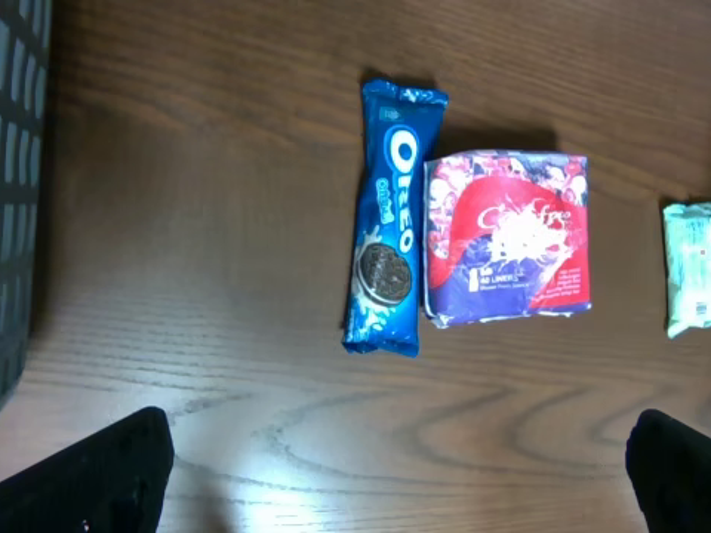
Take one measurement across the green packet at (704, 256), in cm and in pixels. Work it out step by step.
Real size ≈ 12.0 cm
Opposite edges: (702, 203), (707, 325)
Size in the image = √((707 − 702)² + (325 − 203)²) = 122 px
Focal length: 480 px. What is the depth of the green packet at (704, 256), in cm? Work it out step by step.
Depth = focal length × real size / size in the image = 480 × 12.0 / 122 = 47.2 cm
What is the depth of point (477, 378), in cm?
41.2
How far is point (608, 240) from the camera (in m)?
0.44
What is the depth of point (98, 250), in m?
0.31
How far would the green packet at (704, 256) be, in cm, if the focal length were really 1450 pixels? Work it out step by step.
Depth = focal length × real size / size in the image = 1450 × 12.0 / 122 = 142.6 cm
